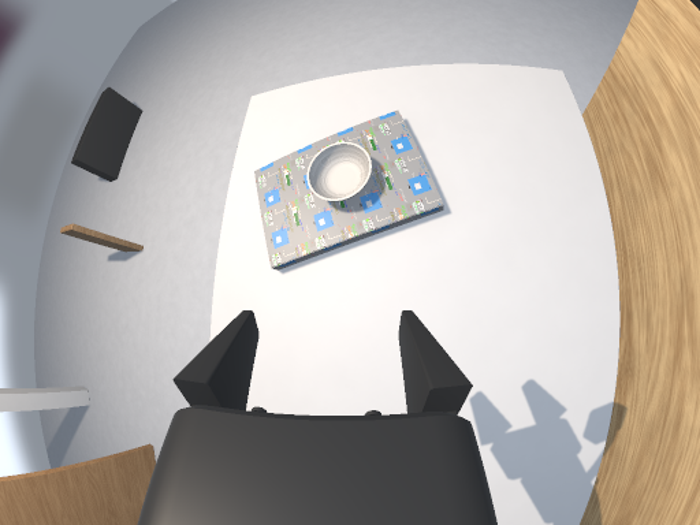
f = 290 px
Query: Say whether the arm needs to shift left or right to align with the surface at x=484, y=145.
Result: right
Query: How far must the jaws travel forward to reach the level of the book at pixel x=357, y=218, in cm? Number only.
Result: 25.3
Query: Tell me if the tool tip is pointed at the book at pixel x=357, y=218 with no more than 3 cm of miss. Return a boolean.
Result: False
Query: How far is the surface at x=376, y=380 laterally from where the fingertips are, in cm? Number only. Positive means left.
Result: -4.6
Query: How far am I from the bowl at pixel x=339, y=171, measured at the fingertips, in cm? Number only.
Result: 30.3
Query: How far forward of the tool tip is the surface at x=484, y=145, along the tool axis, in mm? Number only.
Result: 301
